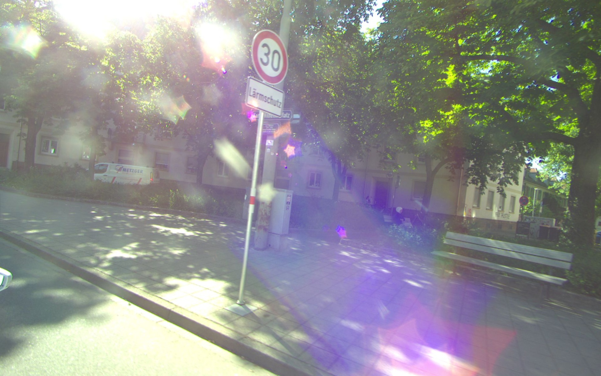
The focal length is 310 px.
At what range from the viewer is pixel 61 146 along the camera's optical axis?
27.8m

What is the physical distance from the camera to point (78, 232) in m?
6.74

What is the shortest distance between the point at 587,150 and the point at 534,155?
10.4 meters

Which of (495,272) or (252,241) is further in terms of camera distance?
(252,241)

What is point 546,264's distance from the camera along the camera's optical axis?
16.8 ft

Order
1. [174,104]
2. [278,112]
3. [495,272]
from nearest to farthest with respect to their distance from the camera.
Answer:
[278,112]
[495,272]
[174,104]

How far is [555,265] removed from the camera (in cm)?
503

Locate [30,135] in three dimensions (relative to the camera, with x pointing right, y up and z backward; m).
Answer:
(-21.01, 4.52, -23.88)

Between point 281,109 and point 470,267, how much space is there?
211 inches

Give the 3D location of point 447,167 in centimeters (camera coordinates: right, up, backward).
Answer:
(983, 188, -2083)

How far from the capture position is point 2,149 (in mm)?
26535

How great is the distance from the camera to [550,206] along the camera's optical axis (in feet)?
131

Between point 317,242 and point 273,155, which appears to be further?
point 317,242

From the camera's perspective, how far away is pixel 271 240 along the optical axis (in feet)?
22.8

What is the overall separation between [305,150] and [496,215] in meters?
18.7

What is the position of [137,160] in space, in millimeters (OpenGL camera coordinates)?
(-15947, 3354, -29894)

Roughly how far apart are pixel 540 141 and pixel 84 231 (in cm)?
1252

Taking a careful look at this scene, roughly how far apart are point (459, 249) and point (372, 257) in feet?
6.03

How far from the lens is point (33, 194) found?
455 inches

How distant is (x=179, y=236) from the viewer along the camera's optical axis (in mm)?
7351

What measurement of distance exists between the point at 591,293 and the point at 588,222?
4.99 metres

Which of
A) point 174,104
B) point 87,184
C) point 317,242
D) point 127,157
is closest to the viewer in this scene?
point 317,242
